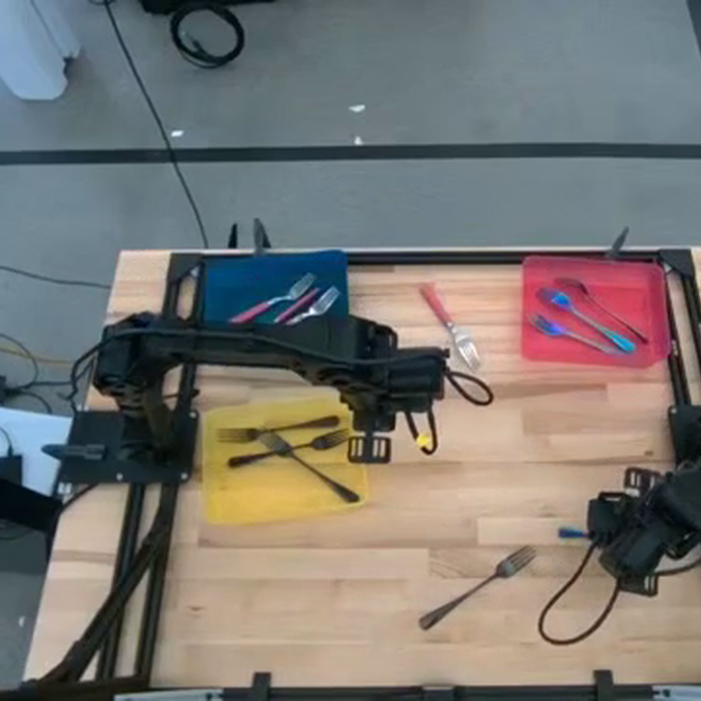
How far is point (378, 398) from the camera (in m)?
0.770
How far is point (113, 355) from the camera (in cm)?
68.1
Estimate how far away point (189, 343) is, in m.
0.645
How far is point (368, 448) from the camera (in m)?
0.798
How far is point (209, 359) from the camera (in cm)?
66.5
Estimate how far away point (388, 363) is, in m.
0.702
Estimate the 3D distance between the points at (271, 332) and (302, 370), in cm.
5.3
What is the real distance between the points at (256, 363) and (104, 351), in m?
0.172
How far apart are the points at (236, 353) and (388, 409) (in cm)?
21.8
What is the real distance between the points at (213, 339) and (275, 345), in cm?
6.4
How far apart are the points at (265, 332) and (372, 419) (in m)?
0.215
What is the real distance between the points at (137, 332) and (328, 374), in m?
0.233
